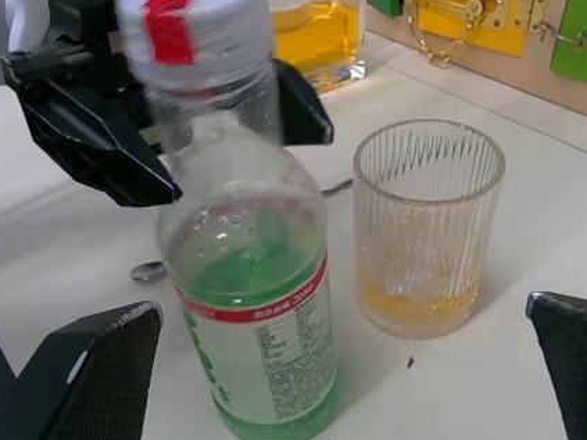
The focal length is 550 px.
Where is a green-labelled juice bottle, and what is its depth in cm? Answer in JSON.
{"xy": [243, 235], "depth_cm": 17.6}
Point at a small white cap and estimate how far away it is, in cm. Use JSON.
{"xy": [193, 22], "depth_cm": 13.2}
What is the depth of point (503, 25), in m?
0.436
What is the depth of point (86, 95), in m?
0.180
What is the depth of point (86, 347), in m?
0.072
